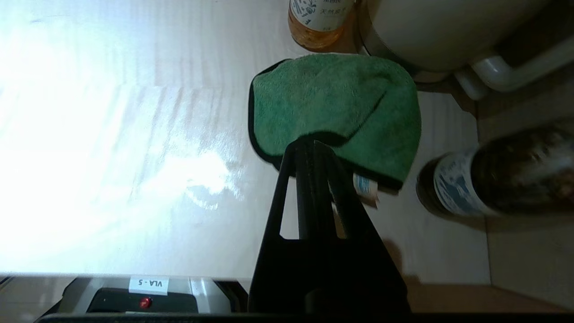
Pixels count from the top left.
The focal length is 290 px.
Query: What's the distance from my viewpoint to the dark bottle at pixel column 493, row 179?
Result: Somewhere near 205 millimeters.
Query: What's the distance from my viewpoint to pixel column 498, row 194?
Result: Somewhere near 204 millimeters.
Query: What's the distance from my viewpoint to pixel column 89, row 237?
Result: Somewhere near 288 millimeters.
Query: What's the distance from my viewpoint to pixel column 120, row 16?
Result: Somewhere near 330 millimeters.
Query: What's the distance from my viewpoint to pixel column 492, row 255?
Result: Somewhere near 302 millimeters.
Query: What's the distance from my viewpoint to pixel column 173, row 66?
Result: Somewhere near 324 millimeters.
